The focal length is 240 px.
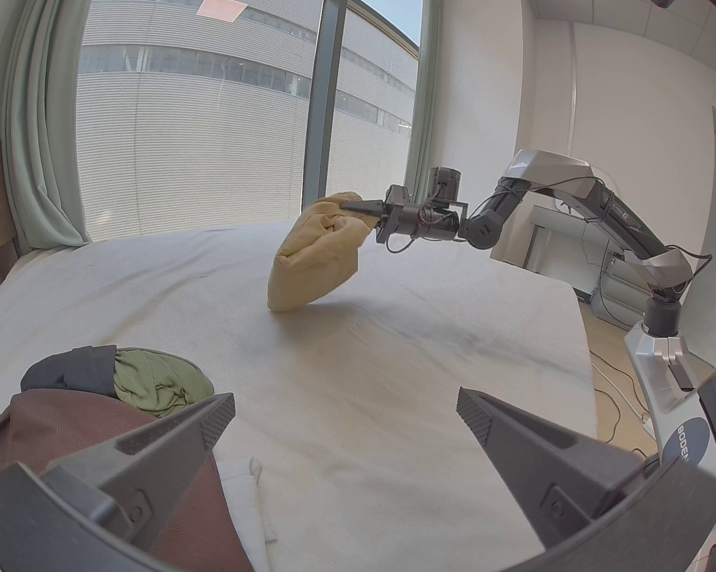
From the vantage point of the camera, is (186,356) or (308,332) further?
(308,332)

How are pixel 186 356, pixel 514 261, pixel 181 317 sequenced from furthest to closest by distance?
pixel 514 261
pixel 181 317
pixel 186 356

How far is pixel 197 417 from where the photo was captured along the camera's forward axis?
66mm

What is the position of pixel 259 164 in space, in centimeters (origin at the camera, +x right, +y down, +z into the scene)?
(-55.8, -69.2, 120.7)

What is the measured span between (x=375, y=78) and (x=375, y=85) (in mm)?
56

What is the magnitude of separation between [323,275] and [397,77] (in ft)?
7.101

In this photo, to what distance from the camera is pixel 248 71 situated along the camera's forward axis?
3.006 ft

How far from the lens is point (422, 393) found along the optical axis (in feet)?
1.090

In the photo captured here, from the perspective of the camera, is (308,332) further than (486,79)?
No

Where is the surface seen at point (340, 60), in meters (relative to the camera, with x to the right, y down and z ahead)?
(-0.090, -1.496, 1.209)

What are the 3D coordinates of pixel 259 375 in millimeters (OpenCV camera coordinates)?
(-137, 128, 312)

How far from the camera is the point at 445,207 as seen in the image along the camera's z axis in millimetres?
407

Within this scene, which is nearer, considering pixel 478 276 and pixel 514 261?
pixel 478 276

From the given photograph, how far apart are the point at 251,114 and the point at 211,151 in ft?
1.016

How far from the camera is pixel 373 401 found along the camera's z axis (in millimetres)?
308

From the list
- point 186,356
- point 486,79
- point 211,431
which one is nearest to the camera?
point 211,431

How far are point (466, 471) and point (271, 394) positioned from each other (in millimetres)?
256

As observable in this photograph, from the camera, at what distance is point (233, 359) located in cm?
32.6

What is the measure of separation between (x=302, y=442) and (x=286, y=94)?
1.620m

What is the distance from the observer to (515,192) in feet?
1.141

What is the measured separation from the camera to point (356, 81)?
4.484 feet

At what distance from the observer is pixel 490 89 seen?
4.779 feet

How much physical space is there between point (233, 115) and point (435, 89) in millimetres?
1680
